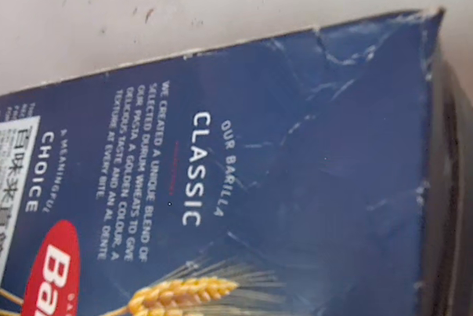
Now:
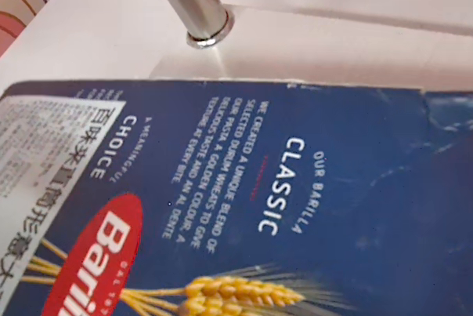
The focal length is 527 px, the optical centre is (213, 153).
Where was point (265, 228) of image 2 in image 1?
moved
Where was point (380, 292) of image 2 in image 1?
moved
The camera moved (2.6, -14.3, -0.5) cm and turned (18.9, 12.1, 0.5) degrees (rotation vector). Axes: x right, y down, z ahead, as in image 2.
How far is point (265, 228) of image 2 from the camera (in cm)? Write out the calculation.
Same point in image 1: it moved, so can't triangulate
Depth ≈ 12.9 cm
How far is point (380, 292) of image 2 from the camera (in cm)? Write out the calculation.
Same point in image 1: it moved, so can't triangulate
Depth ≈ 10.8 cm
